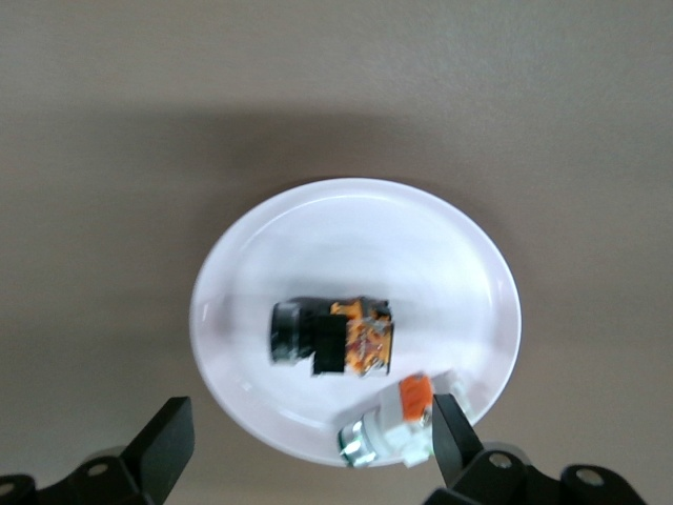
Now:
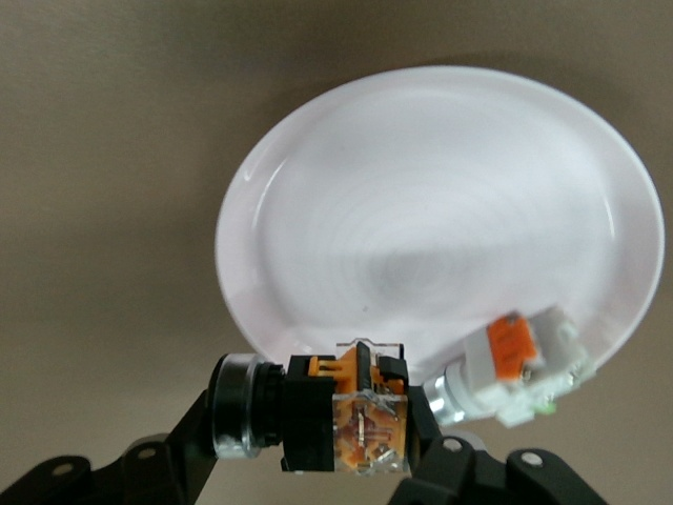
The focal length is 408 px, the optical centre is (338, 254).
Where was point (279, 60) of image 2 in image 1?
[282, 156]
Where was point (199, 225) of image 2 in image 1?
[183, 264]
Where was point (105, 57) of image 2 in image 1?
[152, 125]
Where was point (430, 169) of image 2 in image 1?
[373, 250]
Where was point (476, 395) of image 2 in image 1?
[386, 434]
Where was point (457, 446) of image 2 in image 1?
on the gripper
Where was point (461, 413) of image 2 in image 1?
[372, 454]
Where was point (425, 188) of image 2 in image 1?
[368, 264]
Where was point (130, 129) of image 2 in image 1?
[152, 179]
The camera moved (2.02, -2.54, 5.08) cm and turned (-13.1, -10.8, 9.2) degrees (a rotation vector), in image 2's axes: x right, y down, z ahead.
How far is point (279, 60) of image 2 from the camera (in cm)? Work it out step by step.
Same point in image 1: (282, 156)
Lens distortion: small
Corrected for the turn = (282, 156) rotated by (13.1, 10.8, -9.2) degrees = (334, 57)
Parallax in x = 334 - 279 = 55 px
Pixels from centre = 334 - 338 = -4 px
Depth = (focal length * move right - pixels from centre * move ahead) / parallax = (408 * 2.02 - (-4) * 5.08) / 55 = (824.16 - (-20.32)) / 55 = 844.48 / 55 = 15.4 cm
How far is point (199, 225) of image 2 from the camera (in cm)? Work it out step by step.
Same point in image 1: (183, 264)
Lens distortion: small
Corrected for the turn = (183, 264) rotated by (13.1, 10.8, -9.2) degrees = (261, 190)
Parallax in x = 261 - 199 = 62 px
Pixels from centre = 261 - 338 = -77 px
Depth = (focal length * move right - pixels from centre * move ahead) / parallax = (408 * 2.02 - (-77) * 5.08) / 62 = (824.16 - (-391.16)) / 62 = 1215.32 / 62 = 19.6 cm
